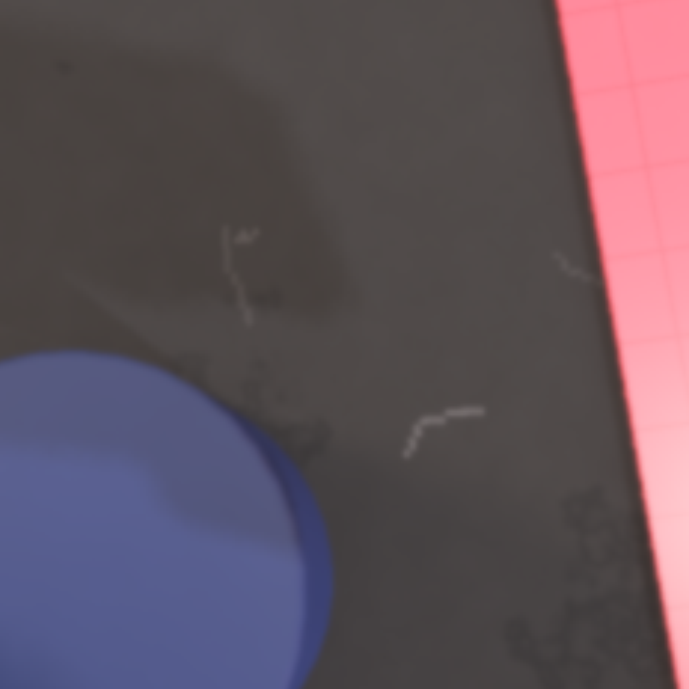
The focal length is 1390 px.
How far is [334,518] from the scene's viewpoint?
163mm

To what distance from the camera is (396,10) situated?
0.170 m

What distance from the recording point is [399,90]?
16.9 cm

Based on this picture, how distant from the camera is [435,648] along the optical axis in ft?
0.526

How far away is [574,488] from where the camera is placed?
162 millimetres

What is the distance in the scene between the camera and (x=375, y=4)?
0.171m

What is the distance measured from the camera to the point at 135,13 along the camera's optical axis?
172mm

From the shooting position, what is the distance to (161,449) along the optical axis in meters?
0.126

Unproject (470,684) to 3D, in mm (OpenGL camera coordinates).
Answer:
(14, -38, -160)

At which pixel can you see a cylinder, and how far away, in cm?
(78, 595), 12.5 cm
